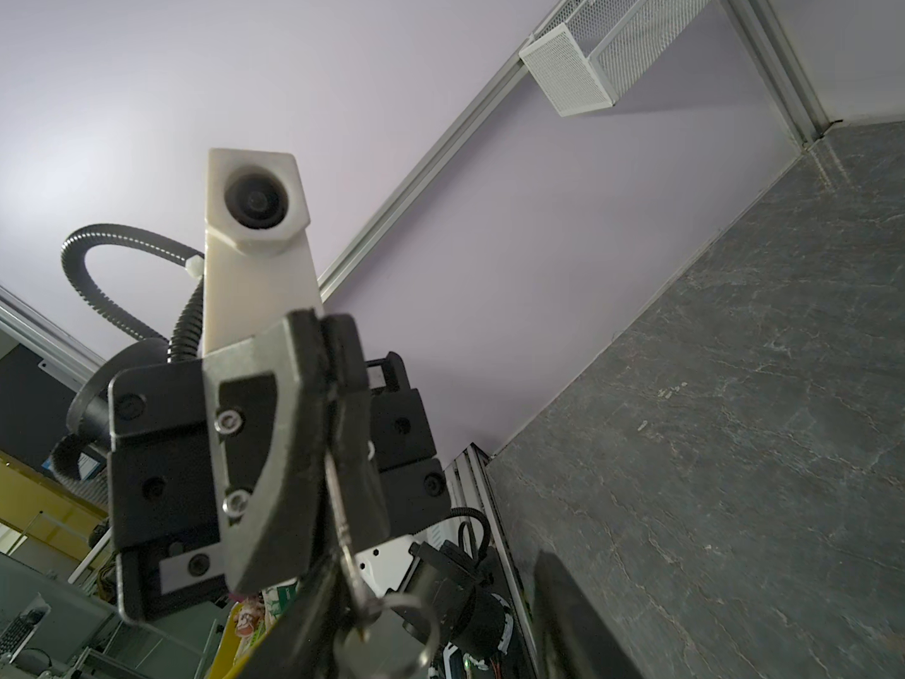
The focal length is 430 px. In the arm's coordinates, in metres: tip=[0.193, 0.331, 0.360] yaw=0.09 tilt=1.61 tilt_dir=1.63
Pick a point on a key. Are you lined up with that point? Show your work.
Key: pixel (341, 527)
Spot straight below the gripper: (432, 577)
Error right in the picture ≈ -0.002 m
Error up in the picture ≈ -0.002 m
Picture right, in the arm's axes = (cos(yaw), sin(yaw)) = (cos(0.09), sin(0.09)) = (0.996, 0.090)
Picture up, in the arm's axes = (-sin(yaw), cos(yaw)) = (-0.090, 0.996)
Move = error right × picture right + error up × picture up = -0.002 × (0.996, 0.090) + (-0.002) × (-0.090, 0.996) = (-0.002, -0.002) m
Goal = tip + move = (0.193, 0.331) + (-0.002, -0.002) = (0.191, 0.329) m
Distance to move = √((-0.002)² + (-0.002)²) = 0.003 m
Lined up (within 0.02 m)? 0.003 < 0.02, so yes
